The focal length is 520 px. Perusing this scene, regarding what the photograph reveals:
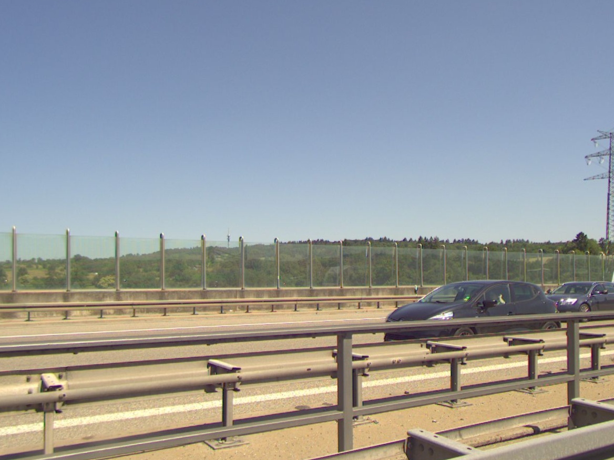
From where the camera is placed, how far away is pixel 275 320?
60.9 ft

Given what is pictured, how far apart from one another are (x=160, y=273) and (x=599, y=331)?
19.5 metres

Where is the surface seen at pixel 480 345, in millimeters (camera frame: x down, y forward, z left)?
(1228, 5690, -1903)

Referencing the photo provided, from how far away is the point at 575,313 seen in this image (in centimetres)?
444

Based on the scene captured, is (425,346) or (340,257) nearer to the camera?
(425,346)

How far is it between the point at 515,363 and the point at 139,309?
1776 cm

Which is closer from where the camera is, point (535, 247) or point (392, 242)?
point (392, 242)

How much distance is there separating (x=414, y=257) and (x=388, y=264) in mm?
2166

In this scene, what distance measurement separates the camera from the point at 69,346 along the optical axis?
11266 mm

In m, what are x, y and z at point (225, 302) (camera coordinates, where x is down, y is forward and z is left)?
(3.37, 24.73, 3.98)

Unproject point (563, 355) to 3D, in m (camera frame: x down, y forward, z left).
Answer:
(2.18, 9.34, -4.60)

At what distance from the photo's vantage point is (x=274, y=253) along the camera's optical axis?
26811 mm

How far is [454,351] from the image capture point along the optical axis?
5.49 metres

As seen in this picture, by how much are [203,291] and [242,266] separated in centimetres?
235

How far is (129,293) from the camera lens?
2229 cm

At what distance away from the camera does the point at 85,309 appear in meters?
21.3

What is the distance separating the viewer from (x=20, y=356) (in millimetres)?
9645

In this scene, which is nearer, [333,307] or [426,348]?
[426,348]

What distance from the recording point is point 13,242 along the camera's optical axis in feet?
66.0

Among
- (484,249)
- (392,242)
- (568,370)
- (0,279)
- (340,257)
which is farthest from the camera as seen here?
(484,249)

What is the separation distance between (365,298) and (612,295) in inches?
493

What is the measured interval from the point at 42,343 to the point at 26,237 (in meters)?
10.3

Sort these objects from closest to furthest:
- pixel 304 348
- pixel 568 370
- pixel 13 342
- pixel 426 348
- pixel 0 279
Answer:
pixel 426 348, pixel 568 370, pixel 304 348, pixel 13 342, pixel 0 279
